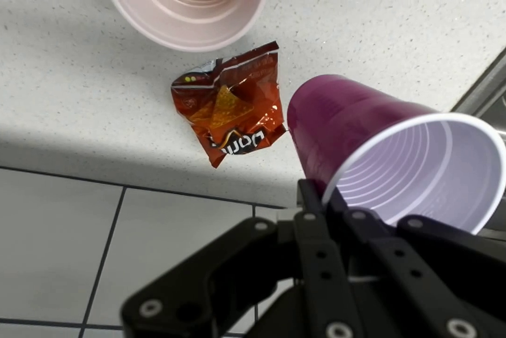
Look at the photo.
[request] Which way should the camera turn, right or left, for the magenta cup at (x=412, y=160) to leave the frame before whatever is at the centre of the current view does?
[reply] left
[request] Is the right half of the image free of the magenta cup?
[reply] no
